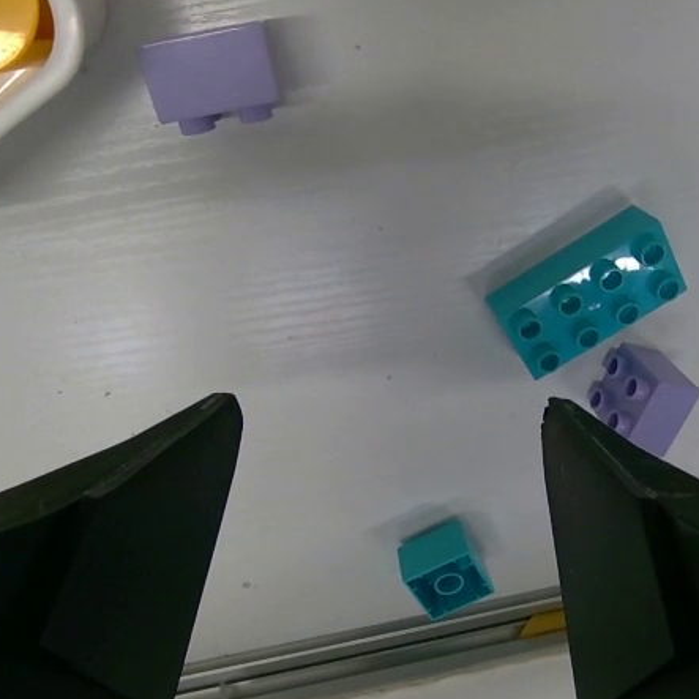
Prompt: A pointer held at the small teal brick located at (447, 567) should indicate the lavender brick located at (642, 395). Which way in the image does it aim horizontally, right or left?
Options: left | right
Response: right

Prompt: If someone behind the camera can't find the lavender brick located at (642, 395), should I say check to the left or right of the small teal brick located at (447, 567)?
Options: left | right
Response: right

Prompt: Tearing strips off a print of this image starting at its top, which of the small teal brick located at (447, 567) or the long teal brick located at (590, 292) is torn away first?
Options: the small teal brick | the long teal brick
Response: the long teal brick

